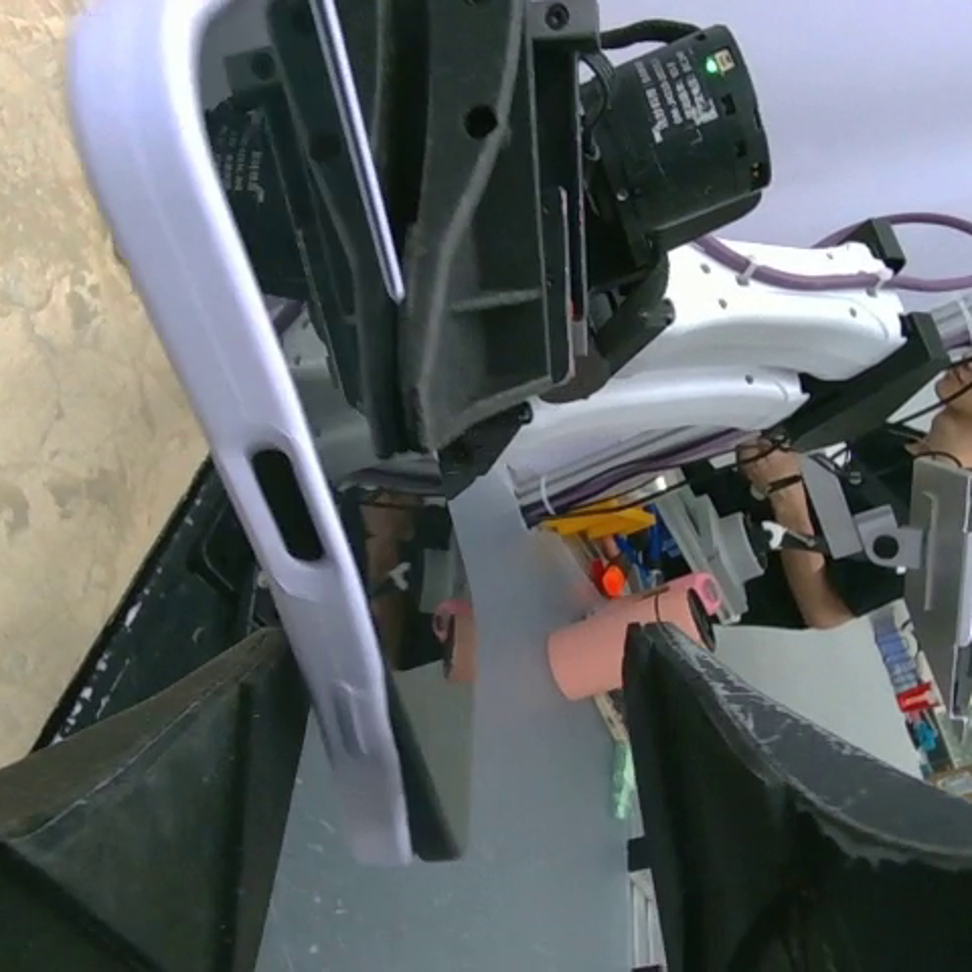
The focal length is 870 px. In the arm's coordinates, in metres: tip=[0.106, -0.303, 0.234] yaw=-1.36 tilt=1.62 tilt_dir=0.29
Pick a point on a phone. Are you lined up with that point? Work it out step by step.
Phone: pixel (171, 59)
Spot straight below the gripper: (396, 669)
Error right in the picture ≈ -0.093 m
Error up in the picture ≈ -0.010 m (as if seen from straight overhead; perspective puts the point's pixel above the landing spot)
Picture right, in the arm's axes = (cos(yaw), sin(yaw)) = (cos(-1.36), sin(-1.36)) = (0.209, -0.978)
Picture up, in the arm's axes = (-sin(yaw), cos(yaw)) = (0.978, 0.209)
Move = error right · picture right + error up · picture up = -0.093 · (0.209, -0.978) + (-0.010) · (0.978, 0.209) = (-0.029, 0.089) m
Goal = tip + move = (0.106, -0.303) + (-0.029, 0.089) = (0.077, -0.214) m
Length of the move = √((-0.029)² + 0.089²) = 0.094 m
Lined up (within 0.02 m)? 0.094 ≥ 0.02, so no
